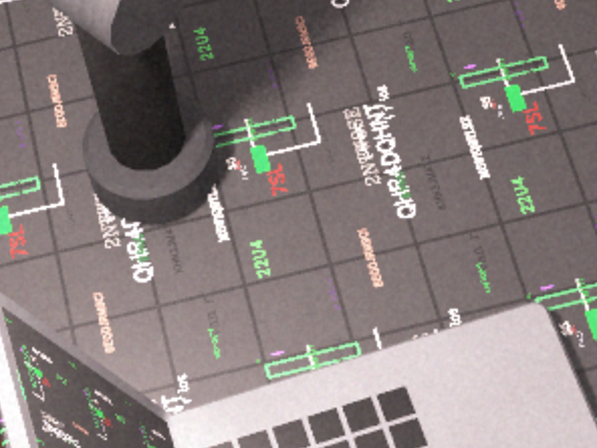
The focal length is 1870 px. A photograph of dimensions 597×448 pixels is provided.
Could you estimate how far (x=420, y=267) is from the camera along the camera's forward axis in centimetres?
102.2

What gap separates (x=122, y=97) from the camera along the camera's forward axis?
96.2cm

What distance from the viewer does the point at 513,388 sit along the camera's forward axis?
3.181 ft

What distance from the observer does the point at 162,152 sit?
1012 mm

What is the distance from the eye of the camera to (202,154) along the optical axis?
102.7 centimetres

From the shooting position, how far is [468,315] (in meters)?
1.006

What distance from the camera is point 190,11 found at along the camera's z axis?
1119mm

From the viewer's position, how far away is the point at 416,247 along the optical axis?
3.375ft

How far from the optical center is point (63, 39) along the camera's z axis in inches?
43.87
